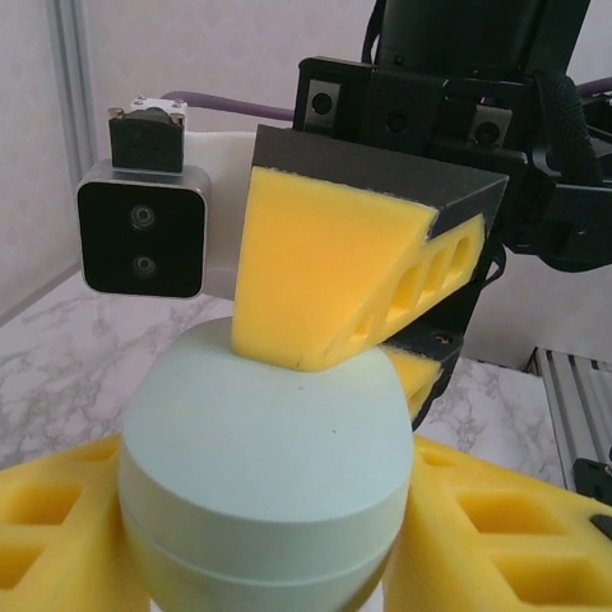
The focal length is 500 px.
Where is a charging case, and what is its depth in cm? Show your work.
Position in the image: (263, 474)
Edges: (120, 465), (411, 465)
Size in pixels = 411 − 120 = 291 px
Actual size ≈ 3.5 cm
Depth = focal length × actual size ÷ size in pixels = 500 × 3.5 ÷ 291 = 6.0 cm
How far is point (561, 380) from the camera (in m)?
0.652
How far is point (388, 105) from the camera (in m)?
0.130
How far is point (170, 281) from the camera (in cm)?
17.0
